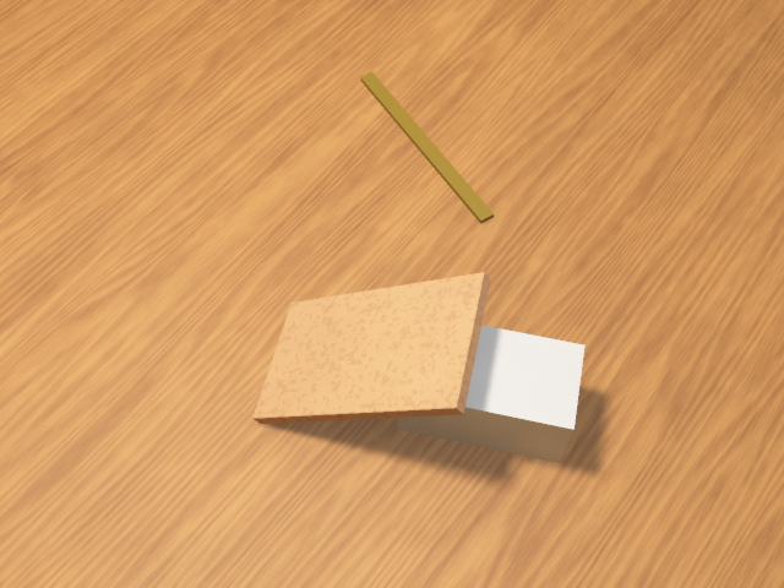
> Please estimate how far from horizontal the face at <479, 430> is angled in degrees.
90 degrees
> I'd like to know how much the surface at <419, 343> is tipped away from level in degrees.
33 degrees
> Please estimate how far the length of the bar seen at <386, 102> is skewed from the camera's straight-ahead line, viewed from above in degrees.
31 degrees
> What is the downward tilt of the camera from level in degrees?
60 degrees
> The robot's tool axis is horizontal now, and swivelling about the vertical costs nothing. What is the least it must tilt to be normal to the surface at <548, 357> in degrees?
90 degrees
